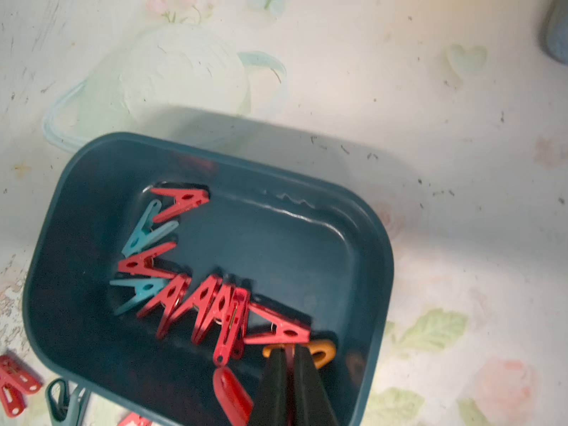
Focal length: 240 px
**Question:** Determine whether the spot at [478, 23] or the spot at [552, 340] is closer to the camera. Answer in JSON.
**Answer:** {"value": "spot at [552, 340]"}

**Question:** Does the camera see the spot at [398, 371] from a shorter distance than the spot at [3, 297]? Answer in JSON.
**Answer:** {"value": true}

**Question:** Camera distance of the spot at [407, 364], in inches? Answer in JSON.
**Answer:** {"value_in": 7.5}

**Question:** In three-dimensional space, how far apart are the spot at [407, 364] and the spot at [552, 340], in inches? Answer in JSON.
**Answer:** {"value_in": 4.3}

